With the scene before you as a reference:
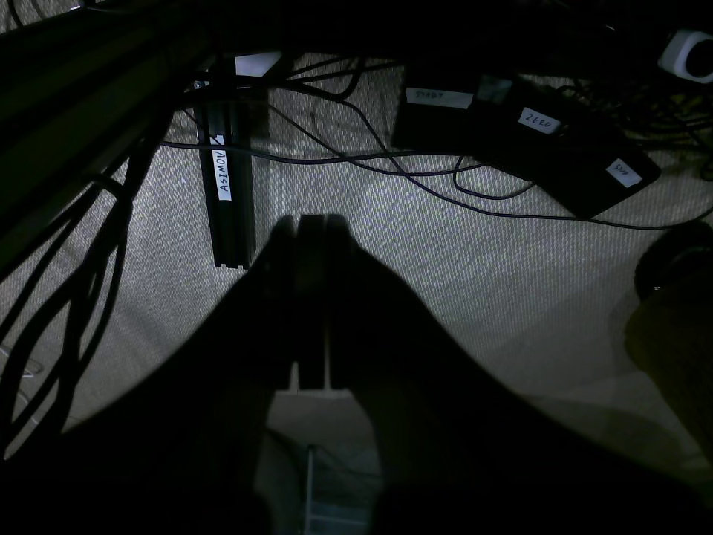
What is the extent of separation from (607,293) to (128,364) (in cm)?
105.6

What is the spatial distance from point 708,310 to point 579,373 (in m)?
0.344

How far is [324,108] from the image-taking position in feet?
1.960

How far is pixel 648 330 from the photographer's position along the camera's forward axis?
66.7 centimetres

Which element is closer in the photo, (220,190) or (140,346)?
(220,190)

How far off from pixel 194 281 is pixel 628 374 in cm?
94.6

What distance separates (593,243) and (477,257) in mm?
188

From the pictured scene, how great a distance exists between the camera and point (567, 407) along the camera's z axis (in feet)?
3.213

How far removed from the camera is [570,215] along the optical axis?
2.169 ft

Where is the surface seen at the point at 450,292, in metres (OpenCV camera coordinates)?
(0.177, 0.047, 0.774)

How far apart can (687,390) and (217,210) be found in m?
0.751

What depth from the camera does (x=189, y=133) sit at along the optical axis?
623 mm

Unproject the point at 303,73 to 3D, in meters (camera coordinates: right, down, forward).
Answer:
(-0.072, -0.263, 0.550)

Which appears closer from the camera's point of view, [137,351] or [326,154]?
[326,154]

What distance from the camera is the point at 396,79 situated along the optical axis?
57.2 centimetres

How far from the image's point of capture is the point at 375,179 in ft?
2.108

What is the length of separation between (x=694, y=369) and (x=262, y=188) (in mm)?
691

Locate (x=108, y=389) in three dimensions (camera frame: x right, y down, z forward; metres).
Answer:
(-0.651, 0.320, 1.045)

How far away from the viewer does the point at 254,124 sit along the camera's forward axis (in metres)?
0.615

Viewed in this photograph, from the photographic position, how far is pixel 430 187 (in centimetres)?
64.3
